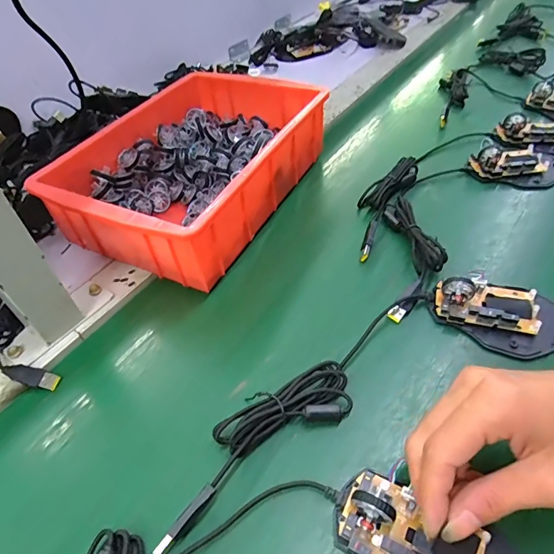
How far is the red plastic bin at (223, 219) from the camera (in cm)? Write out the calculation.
Edges: (25, 187), (328, 92)
Physical size ≈ 36.3 cm
Size in the image = √((328 − 25)² + (187 − 92)²) = 318 px
Focal length ≈ 420 px
Depth = focal length × physical size ÷ size in the image = 420 × 36.3 ÷ 318 = 47.9 cm
